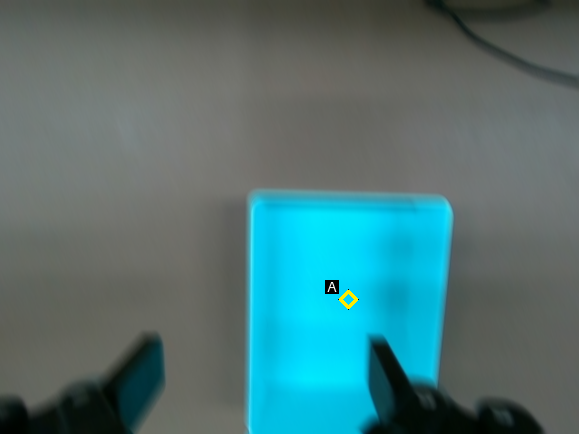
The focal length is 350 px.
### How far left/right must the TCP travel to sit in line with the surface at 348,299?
Right: 4.0 inches

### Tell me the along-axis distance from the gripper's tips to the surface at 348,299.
14.0 inches

